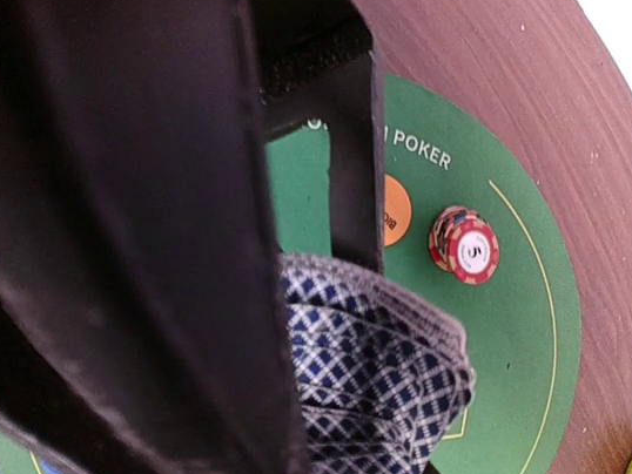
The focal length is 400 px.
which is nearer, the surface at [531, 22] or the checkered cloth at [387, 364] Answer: The checkered cloth at [387, 364].
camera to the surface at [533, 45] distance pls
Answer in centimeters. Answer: 31.3 cm.
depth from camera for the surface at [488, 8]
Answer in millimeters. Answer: 303 mm.
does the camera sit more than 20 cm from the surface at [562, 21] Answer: Yes.
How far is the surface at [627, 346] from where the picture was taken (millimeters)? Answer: 328 mm.
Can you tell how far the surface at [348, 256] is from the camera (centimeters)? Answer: 9.1 cm.
